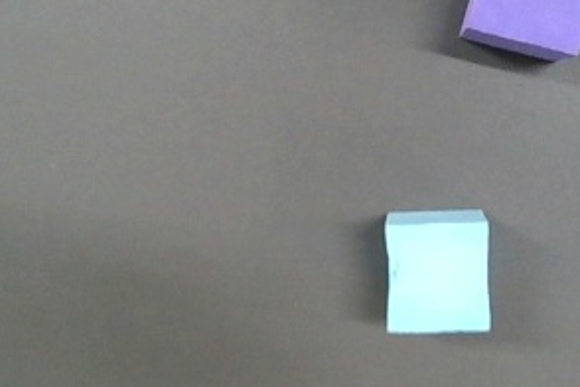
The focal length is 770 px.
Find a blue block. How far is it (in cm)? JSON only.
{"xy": [436, 249], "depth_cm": 46.3}
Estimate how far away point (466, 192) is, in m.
0.477
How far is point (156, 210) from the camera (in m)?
0.502
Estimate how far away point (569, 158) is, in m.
0.468
